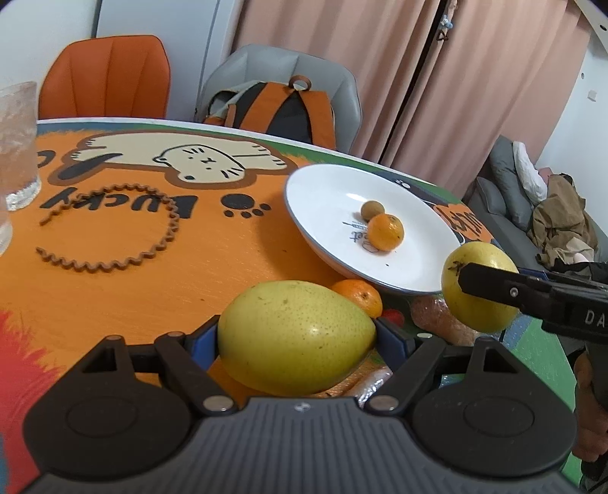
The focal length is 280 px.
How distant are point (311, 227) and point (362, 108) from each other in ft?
4.789

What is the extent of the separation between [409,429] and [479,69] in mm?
1979

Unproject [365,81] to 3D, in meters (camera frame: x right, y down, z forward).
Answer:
(0.359, -0.947, 1.326)

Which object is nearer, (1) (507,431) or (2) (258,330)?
(1) (507,431)

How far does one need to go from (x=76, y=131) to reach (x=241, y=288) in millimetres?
426

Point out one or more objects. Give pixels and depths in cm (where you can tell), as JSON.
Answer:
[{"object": "plate", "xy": [326, 190], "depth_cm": 32.4}, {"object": "brown bead chain", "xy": [125, 250]}, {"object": "large yellow pear", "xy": [292, 341], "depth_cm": 10.6}]

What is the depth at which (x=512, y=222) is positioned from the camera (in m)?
1.631

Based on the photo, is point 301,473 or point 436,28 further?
point 436,28

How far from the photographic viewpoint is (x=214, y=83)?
2.239 ft

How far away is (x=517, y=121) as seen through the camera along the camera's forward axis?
1.506 metres

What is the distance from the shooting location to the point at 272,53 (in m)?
0.723

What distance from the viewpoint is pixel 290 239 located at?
0.274m

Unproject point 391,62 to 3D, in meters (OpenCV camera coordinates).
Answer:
(0.497, -1.042, 1.227)

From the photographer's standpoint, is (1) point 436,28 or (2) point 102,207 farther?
(1) point 436,28

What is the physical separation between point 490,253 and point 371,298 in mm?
90

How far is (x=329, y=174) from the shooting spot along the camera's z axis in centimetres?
33.0

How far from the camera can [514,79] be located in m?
1.236

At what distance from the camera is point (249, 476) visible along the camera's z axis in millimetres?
38
